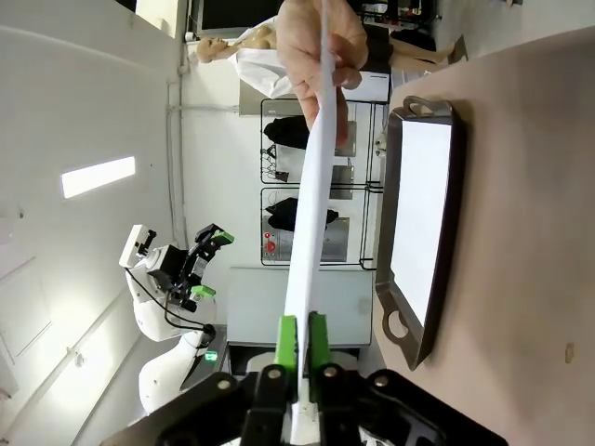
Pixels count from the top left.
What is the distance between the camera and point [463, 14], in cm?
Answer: 157.9
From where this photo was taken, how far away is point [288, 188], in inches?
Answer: 152.7
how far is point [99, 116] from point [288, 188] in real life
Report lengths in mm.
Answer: 2225
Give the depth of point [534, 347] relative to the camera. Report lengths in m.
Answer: 0.191
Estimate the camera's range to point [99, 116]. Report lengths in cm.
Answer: 228.8
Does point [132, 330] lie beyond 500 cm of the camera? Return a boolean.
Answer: false
